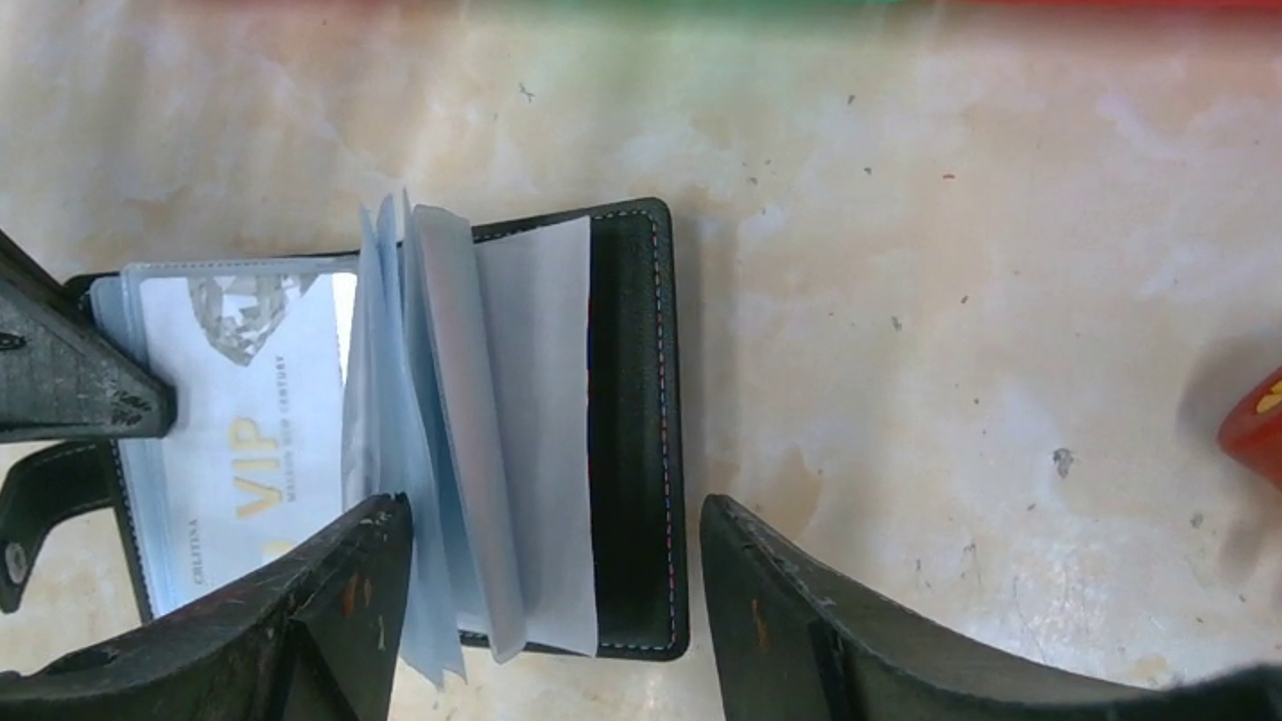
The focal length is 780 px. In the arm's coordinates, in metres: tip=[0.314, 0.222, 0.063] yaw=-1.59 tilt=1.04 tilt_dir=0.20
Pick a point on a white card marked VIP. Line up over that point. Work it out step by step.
White card marked VIP: pixel (250, 438)
Spot straight below the gripper: (584, 510)
Offset right in the picture ≈ -0.089 m
Offset up in the picture ≈ 0.017 m
Picture right, in the arm's axes = (cos(yaw), sin(yaw)) = (cos(-1.59), sin(-1.59)) = (-0.019, -1.000)
Picture up, in the arm's axes = (-sin(yaw), cos(yaw)) = (1.000, -0.019)
Move = offset right × picture right + offset up × picture up = -0.089 × (-0.019, -1.000) + 0.017 × (1.000, -0.019) = (0.019, 0.089) m
Target = tip + move = (0.314, 0.222) + (0.019, 0.089) = (0.333, 0.311) m
Length of the move = √(0.019² + 0.089²) = 0.091 m
Already lined up (within 0.02 m)? 0.091 ≥ 0.02, so no
